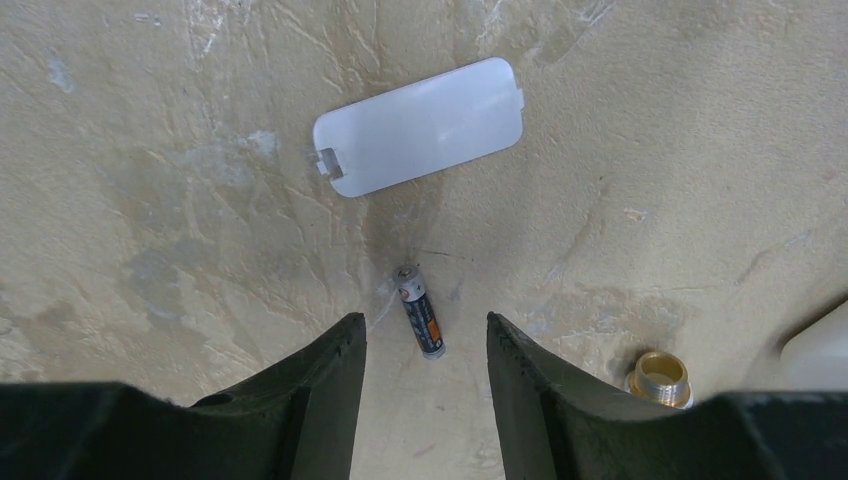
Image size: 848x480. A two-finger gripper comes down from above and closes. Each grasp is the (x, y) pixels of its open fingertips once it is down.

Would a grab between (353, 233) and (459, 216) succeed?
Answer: No

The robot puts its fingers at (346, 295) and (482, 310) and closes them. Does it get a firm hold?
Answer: Yes

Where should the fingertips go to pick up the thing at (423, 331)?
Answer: [[382, 321], [460, 300]]

